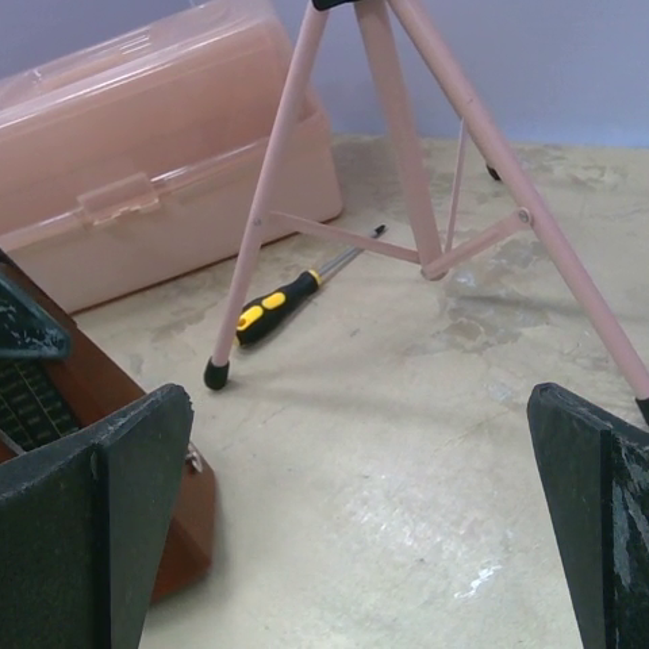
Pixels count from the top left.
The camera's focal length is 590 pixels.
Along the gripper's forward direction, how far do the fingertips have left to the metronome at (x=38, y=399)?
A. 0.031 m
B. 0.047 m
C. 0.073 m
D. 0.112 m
C. 0.073 m
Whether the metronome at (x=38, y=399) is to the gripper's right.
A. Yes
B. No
B. No
